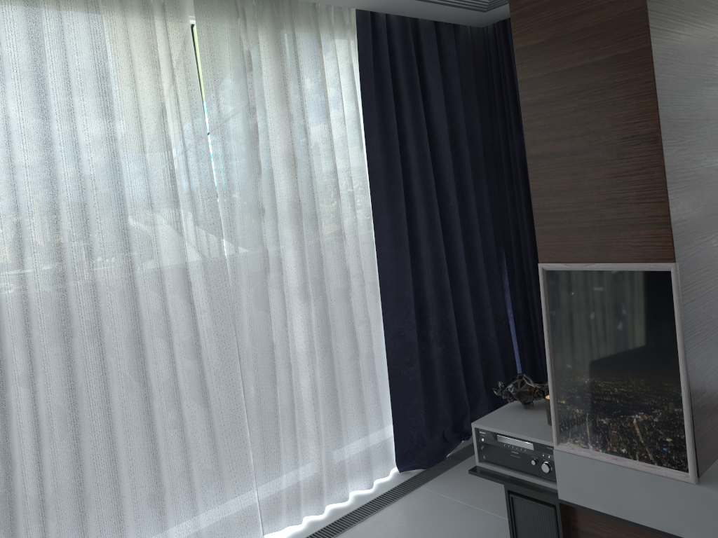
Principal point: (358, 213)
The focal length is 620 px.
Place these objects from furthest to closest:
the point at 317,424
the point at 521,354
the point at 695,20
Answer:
the point at 521,354 → the point at 317,424 → the point at 695,20

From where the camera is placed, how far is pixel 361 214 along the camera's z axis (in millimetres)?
3389

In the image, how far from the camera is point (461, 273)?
12.4 feet

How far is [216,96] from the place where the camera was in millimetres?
2818

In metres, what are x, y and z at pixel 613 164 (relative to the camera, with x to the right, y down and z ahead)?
(0.86, -0.17, 2.09)

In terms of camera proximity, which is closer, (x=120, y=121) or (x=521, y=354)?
(x=120, y=121)

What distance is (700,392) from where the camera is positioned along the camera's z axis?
2044mm

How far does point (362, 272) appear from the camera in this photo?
131 inches

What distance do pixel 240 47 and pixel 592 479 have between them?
7.57 ft

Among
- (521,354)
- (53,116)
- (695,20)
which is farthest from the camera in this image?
(521,354)

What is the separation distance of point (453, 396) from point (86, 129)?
254 cm

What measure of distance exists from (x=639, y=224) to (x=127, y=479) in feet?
7.11

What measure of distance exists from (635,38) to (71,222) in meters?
2.13

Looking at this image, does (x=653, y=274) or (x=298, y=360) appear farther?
(x=298, y=360)

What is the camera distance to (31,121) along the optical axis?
231cm

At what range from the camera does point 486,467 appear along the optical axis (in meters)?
2.65

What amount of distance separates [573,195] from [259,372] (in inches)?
64.0

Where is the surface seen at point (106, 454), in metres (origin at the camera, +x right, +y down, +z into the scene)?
(-0.98, 0.93, 2.40)

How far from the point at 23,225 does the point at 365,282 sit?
68.1 inches

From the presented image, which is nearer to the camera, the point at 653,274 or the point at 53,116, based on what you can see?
the point at 653,274

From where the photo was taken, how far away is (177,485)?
261 cm

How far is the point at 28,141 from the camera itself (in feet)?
7.62

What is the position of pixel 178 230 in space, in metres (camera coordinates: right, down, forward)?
(-0.76, 0.07, 2.62)
